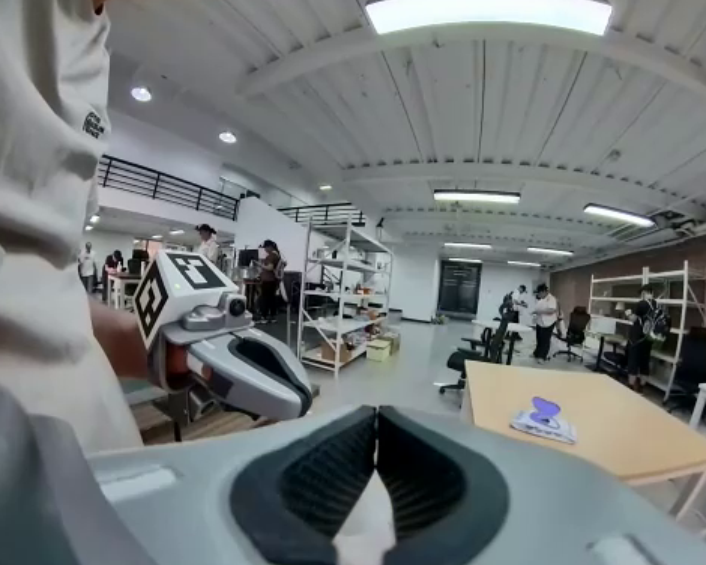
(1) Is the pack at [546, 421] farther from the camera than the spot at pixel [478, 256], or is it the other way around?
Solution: The spot at pixel [478, 256].
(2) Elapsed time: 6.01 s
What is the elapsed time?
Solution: 6.01 s
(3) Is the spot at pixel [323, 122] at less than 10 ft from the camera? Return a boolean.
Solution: True
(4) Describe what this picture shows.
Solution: A wide-angle view of a large indoor workspace with people, tables, chairs and white shelves, with a gray and black gripper in the foreground and another gripper carrying a cube with black-and-white markers held beside a person in a light shirt.
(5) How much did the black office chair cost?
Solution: Can't tell from the photo.
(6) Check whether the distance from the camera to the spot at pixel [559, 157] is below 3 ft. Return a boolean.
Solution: False
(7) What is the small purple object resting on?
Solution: It is on something flat and whitish on top of a light wooden table.
